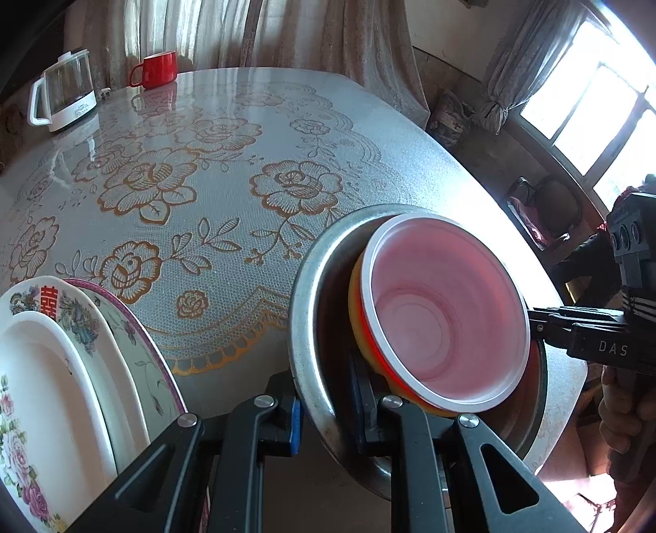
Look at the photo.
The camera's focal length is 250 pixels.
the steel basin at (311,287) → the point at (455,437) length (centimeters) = 8.1
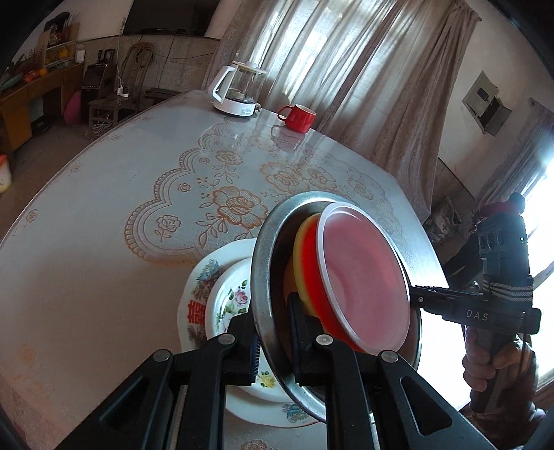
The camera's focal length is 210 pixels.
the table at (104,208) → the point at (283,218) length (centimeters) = 25.8
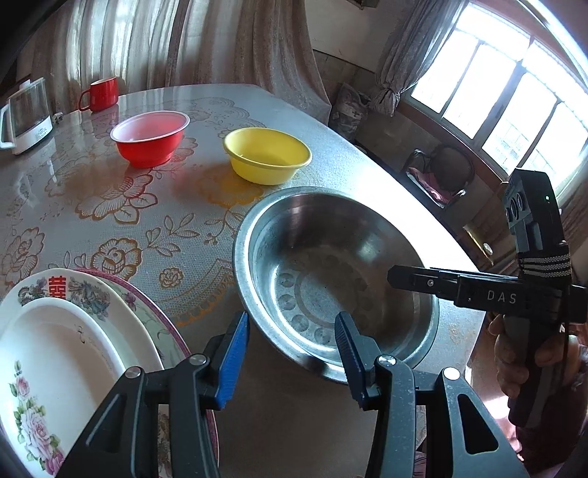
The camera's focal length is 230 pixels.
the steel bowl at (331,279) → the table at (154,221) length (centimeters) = 18.7
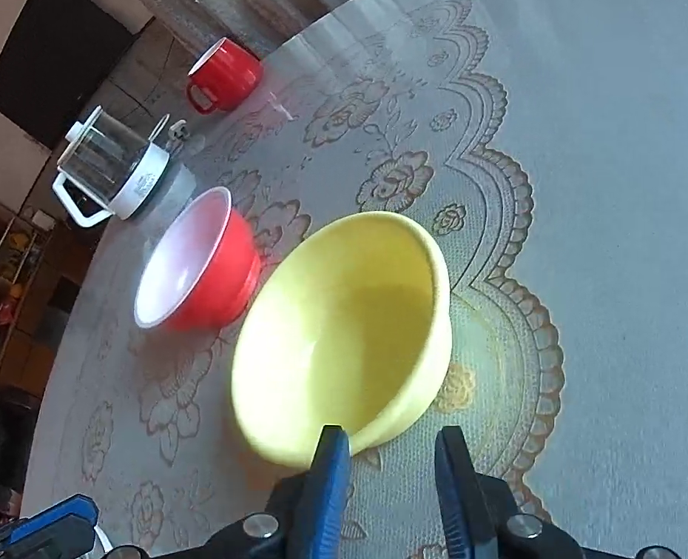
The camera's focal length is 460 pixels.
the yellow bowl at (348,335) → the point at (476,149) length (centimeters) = 13.0
